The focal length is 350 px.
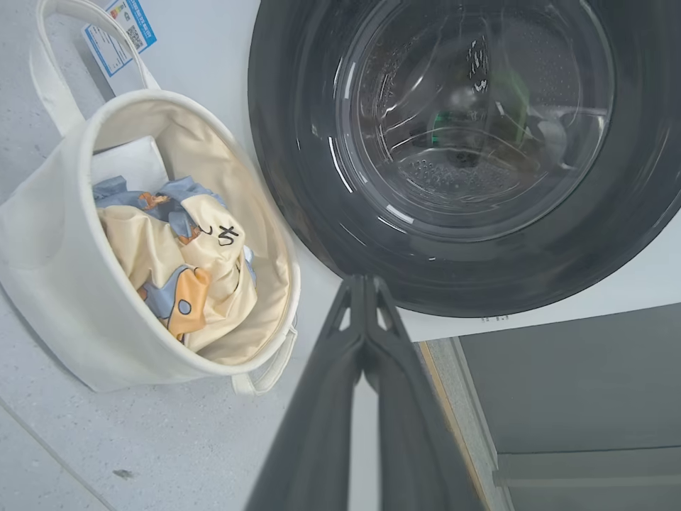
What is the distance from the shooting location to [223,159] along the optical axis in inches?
16.87

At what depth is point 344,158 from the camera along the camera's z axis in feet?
1.458

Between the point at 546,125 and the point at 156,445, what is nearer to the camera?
the point at 546,125

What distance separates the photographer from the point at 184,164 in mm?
430

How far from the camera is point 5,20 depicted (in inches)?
18.15

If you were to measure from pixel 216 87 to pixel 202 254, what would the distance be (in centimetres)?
24.3

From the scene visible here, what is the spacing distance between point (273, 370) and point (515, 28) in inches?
18.18

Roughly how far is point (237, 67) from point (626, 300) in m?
0.550

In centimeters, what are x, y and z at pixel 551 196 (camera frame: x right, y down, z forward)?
(24.4, -6.8, 37.6)

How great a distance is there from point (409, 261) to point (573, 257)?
192 millimetres

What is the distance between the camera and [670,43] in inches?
10.39

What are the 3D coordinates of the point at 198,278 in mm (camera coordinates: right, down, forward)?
(-126, 21, 324)

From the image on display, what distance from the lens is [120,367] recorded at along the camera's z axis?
0.382m

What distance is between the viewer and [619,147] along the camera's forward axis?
1.044 feet

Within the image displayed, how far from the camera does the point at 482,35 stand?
13.71 inches

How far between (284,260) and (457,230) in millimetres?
231

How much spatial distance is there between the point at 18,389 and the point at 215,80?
1.384 ft

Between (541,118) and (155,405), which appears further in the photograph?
(155,405)

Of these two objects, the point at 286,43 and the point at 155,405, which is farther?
the point at 155,405

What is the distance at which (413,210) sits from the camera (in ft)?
1.517

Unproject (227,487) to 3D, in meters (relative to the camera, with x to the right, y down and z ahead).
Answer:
(-0.190, 0.393, 0.606)
